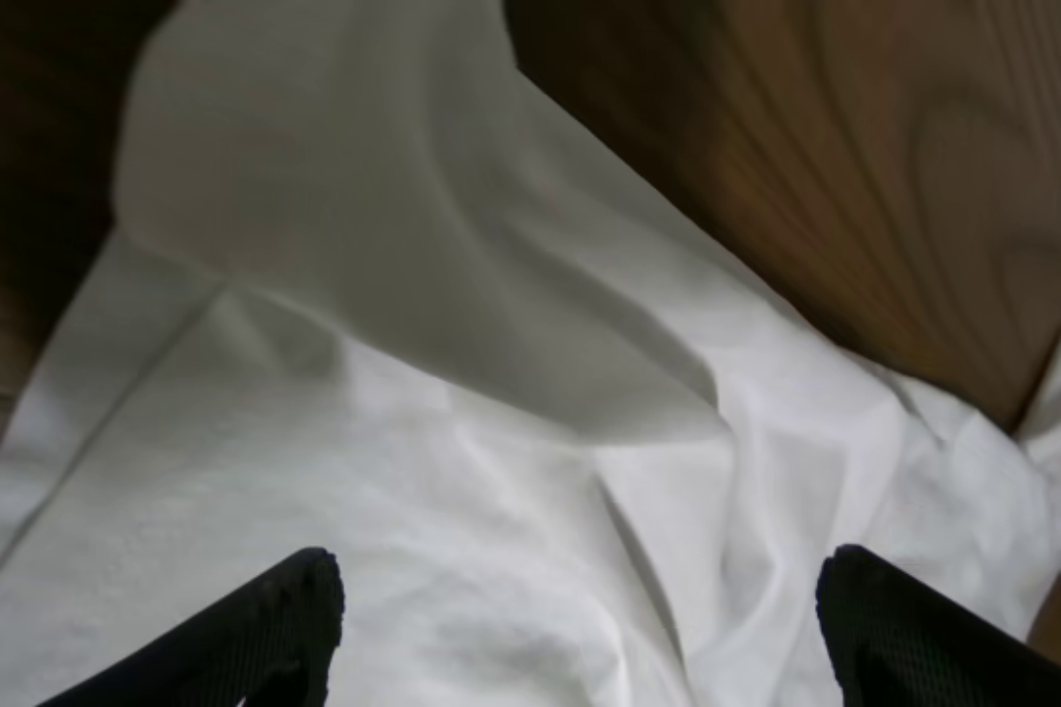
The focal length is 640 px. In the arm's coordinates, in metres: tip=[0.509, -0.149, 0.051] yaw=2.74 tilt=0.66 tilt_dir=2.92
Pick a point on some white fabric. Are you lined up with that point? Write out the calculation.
White fabric: pixel (456, 376)
Going straight down, the gripper lands at: (417, 437)
Error right in the picture ≈ 0.010 m
Error up in the picture ≈ 0.012 m
Picture right, in the arm's axes = (cos(yaw), sin(yaw)) = (cos(2.74), sin(2.74)) = (-0.920, 0.391)
Picture up, in the arm's axes = (-sin(yaw), cos(yaw)) = (-0.391, -0.920)
Move = error right * picture right + error up * picture up = 0.010 * (-0.920, 0.391) + 0.012 * (-0.391, -0.920) = (-0.014, -0.007) m
Target = tip + move = (0.509, -0.149) + (-0.014, -0.007) = (0.495, -0.156) m
Distance to move = sqrt((-0.014)^2 + (-0.007)^2) = 0.016 m
Lined up (within 0.02 m)? 0.016 < 0.02, so yes
